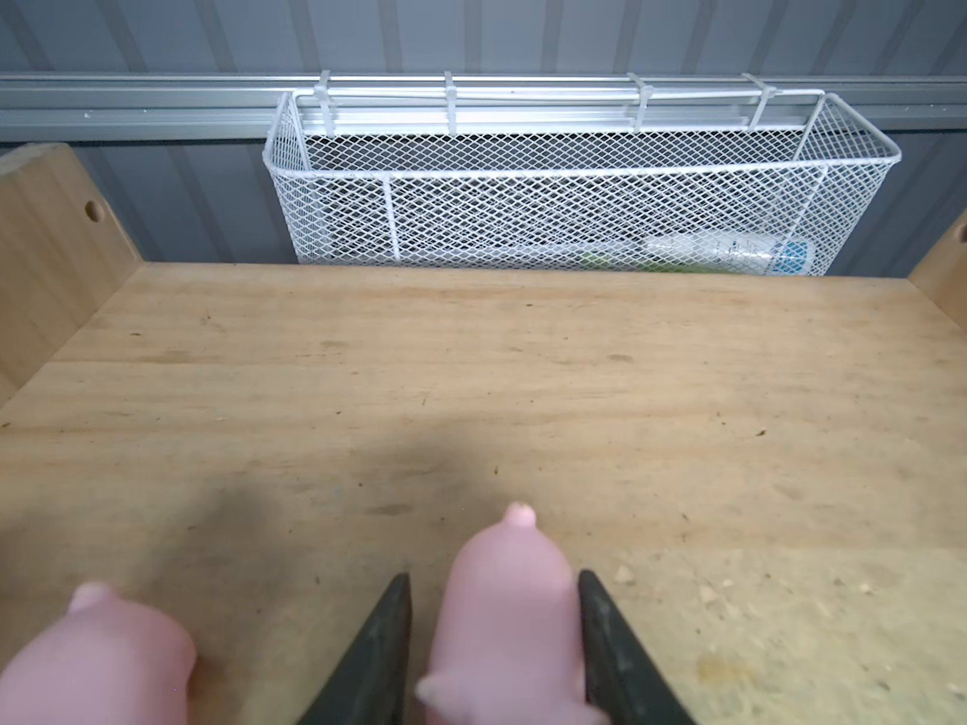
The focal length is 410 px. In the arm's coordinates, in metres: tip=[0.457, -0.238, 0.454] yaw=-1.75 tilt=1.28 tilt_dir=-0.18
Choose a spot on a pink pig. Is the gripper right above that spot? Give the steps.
Pink pig: pixel (505, 673)
Spot straight below the gripper: (488, 598)
Offset right in the image ≈ 0.003 m
Offset up in the image ≈ -0.016 m
Image right, in the arm's axes = (cos(yaw), sin(yaw)) = (cos(-1.75), sin(-1.75)) = (-0.178, -0.984)
Image up, in the arm's axes = (-sin(yaw), cos(yaw)) = (0.984, -0.178)
Move = offset right × image right + offset up × image up = 0.003 × (-0.178, -0.984) + (-0.016) × (0.984, -0.178) = (-0.016, 0.000) m
New position = tip + move = (0.457, -0.238) + (-0.016, 0.000) = (0.441, -0.238) m
Length of the move = √((-0.016)² + 0.000²) = 0.016 m
Lined up (within 0.02 m)? 0.016 < 0.02, so yes
